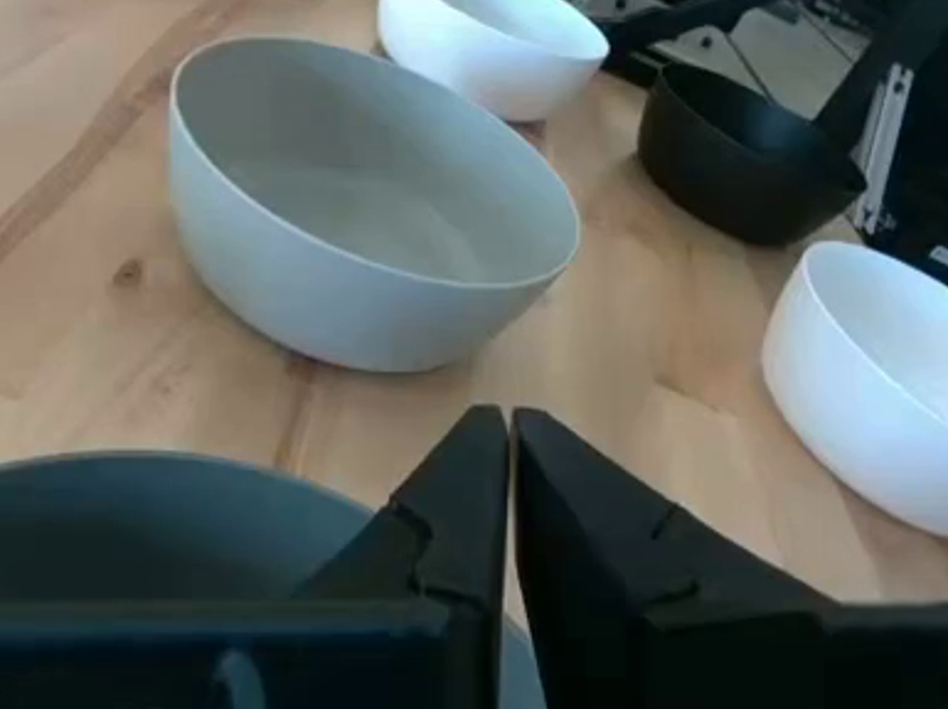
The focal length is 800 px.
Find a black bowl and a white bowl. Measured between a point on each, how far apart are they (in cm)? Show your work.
Black bowl: pixel (737, 156), depth ≈ 47.8 cm
White bowl: pixel (924, 444), depth ≈ 32.9 cm
Gap across the image ≈ 14.8 cm
Depth gap = 47.8 - 32.9 = 14.9 cm
Distance = √(gap across the image² + depth gap²) = √(14.8² + 14.9²) = 21.0 cm
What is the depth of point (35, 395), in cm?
22.2
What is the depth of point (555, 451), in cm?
8.8
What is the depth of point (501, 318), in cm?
28.6
